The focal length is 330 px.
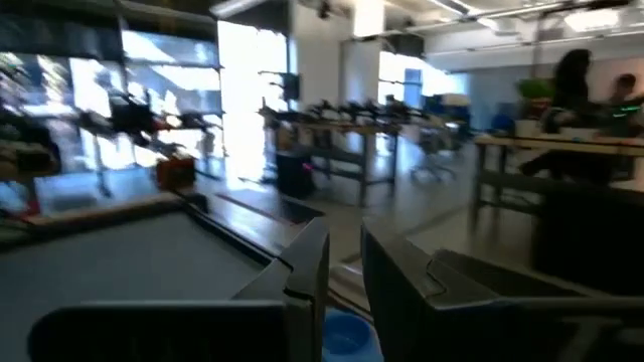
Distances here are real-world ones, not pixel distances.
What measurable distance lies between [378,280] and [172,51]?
18.306ft

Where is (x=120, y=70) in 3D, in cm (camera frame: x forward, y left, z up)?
(460.2, 281.3, 157.0)

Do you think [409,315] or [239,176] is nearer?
[409,315]

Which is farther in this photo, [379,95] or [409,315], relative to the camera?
[379,95]

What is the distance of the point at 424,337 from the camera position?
0.06 metres

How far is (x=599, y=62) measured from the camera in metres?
3.69

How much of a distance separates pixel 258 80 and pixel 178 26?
136.2 centimetres

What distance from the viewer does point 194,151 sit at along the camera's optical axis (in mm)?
4821

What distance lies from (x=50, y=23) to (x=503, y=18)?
20.516 ft

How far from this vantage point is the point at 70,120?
4.35 m

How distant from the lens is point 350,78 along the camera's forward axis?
18.870 ft

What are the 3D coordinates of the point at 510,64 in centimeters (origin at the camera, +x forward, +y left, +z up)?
(504.3, -294.2, 181.3)

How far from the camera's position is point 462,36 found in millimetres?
5410

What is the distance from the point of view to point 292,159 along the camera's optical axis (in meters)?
4.28

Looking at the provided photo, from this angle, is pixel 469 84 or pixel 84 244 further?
pixel 469 84

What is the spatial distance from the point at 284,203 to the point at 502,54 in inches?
163.48

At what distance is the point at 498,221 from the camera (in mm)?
3380
